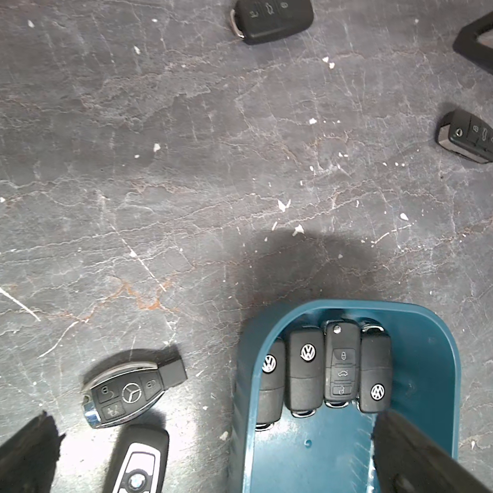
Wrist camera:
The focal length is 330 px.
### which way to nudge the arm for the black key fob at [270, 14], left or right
right

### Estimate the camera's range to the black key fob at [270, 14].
about 26 centimeters

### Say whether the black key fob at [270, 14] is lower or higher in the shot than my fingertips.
higher

